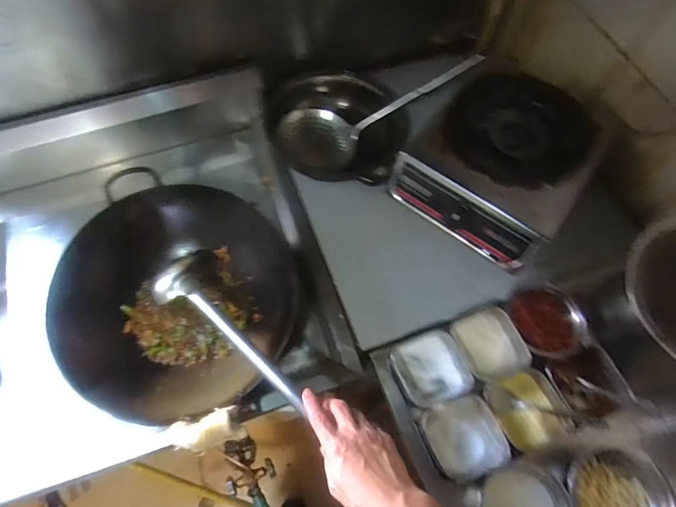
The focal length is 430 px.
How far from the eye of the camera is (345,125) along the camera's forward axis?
0.917 m

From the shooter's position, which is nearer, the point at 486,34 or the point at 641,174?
the point at 641,174

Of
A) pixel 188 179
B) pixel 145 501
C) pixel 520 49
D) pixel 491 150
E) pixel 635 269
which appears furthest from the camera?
pixel 145 501

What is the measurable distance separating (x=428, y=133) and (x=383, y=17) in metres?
0.363

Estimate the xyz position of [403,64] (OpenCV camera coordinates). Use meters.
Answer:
(0.161, -0.477, 1.089)

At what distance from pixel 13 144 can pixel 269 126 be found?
21.36 inches

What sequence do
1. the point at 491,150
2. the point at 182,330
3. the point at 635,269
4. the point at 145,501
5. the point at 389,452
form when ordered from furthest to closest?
the point at 145,501
the point at 491,150
the point at 182,330
the point at 635,269
the point at 389,452

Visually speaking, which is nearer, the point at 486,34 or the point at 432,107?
the point at 432,107

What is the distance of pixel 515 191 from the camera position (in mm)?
799

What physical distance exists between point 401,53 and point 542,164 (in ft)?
1.567

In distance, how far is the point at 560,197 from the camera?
0.776m

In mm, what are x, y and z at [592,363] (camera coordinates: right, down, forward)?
(424, 185, 748)

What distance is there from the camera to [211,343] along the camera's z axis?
73.4cm

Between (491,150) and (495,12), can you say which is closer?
(491,150)

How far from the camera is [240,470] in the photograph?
0.762 m

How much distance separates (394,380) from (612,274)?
45.6cm

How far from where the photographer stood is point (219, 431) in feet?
1.750

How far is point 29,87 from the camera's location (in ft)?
2.396

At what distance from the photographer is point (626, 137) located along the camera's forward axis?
865 millimetres

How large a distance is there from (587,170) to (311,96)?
21.75 inches

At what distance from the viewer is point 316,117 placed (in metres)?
0.890

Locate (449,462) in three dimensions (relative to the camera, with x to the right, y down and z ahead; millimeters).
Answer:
(167, 319, 662)

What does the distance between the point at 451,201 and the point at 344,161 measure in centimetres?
23.3
